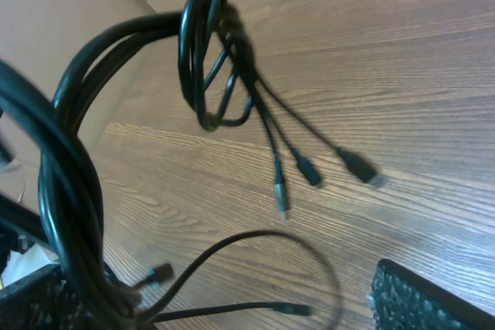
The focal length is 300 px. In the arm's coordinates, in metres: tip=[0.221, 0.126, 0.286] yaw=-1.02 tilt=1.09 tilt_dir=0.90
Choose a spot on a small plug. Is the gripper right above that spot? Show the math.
Small plug: pixel (358, 165)
Where the gripper would land: (392, 325)
Gap right in the image ≈ 0.006 m (measured in the arm's xy plane; from this camera angle, the point appears left of the landing spot)
Gap up in the image ≈ 0.193 m
Image right, in the arm's axes = (cos(yaw), sin(yaw)) = (cos(-1.02), sin(-1.02)) = (0.523, -0.852)
Image up, in the arm's axes = (-sin(yaw), cos(yaw)) = (0.852, 0.523)
Move = gap right · image right + gap up · image up = 0.006 · (0.523, -0.852) + 0.193 · (0.852, 0.523) = (0.168, 0.096) m
New position = tip + move = (0.221, 0.126) + (0.168, 0.096) = (0.389, 0.222) m
Distance to move = √(0.168² + 0.096²) = 0.193 m
Lined up (within 0.02 m)? 0.193 ≥ 0.02, so no
